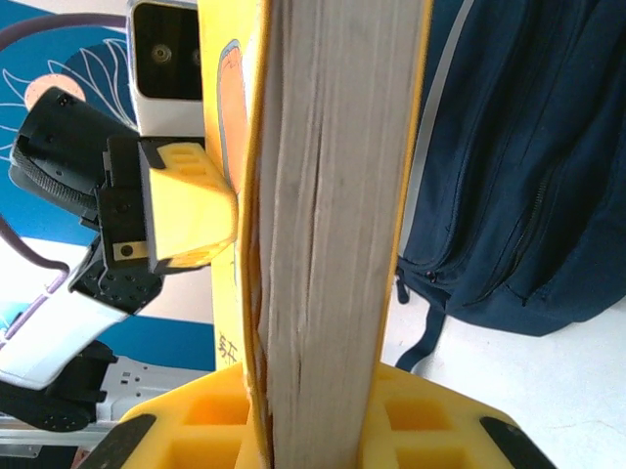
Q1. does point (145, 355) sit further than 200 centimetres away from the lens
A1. Nope

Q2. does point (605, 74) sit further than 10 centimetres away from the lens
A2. Yep

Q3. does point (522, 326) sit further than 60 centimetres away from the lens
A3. Nope

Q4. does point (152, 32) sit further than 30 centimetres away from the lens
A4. Nope

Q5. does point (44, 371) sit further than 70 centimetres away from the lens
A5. Nope

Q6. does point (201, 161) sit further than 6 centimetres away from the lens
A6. Yep

